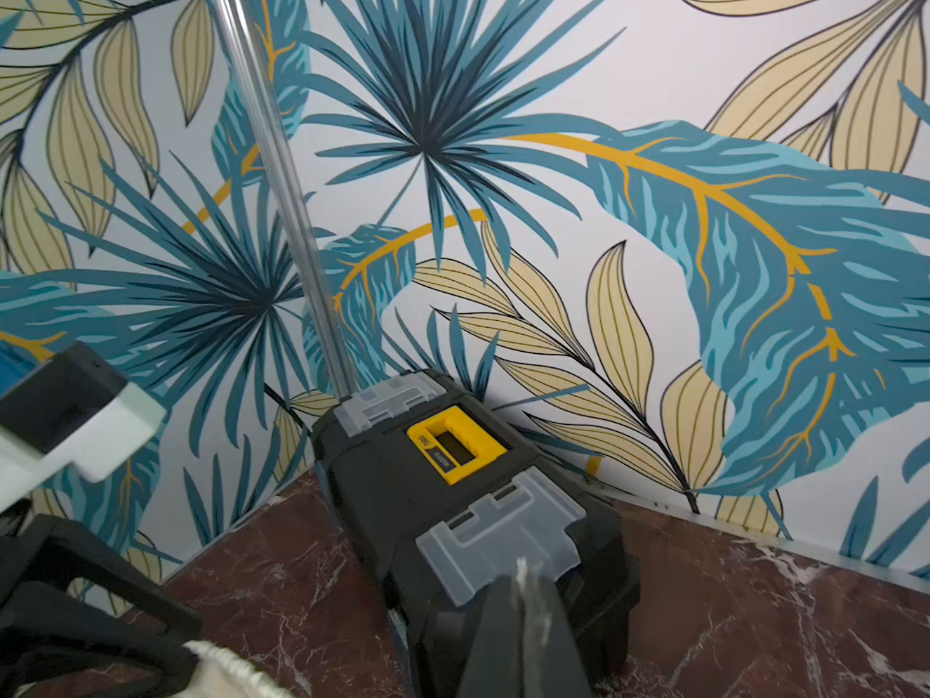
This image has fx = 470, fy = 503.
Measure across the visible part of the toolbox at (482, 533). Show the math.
Physical span ~ 19.7 cm
Edges: (375, 581), (585, 488)
Span in the image = sqrt((585 - 375)**2 + (581 - 488)**2) = 230 px
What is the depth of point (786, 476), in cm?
57.3
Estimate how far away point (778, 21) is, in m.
0.42
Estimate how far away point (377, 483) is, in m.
0.48
